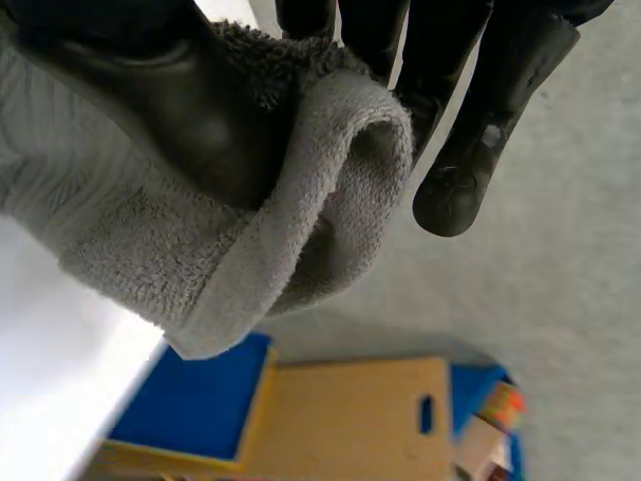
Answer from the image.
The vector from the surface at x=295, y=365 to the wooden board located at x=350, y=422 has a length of 0.270 meters.
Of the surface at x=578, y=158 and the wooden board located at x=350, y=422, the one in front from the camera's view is the surface at x=578, y=158.
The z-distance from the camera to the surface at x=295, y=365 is 1.087 meters.
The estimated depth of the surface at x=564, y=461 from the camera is 1.049 meters.
